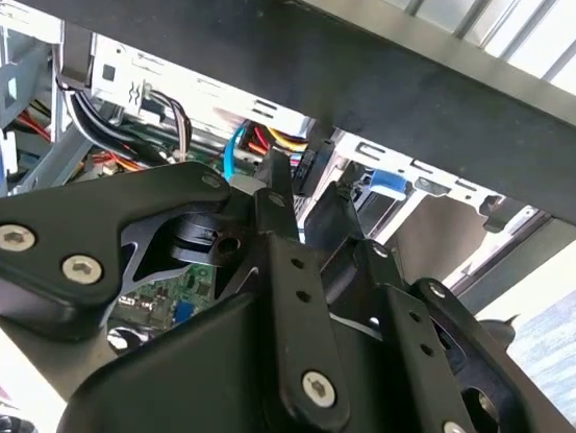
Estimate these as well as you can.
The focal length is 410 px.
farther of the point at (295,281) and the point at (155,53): the point at (155,53)
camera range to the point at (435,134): 6 in
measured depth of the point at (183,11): 5 in
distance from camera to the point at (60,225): 3 in
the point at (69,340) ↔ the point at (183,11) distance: 4 in
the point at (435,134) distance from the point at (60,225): 5 in
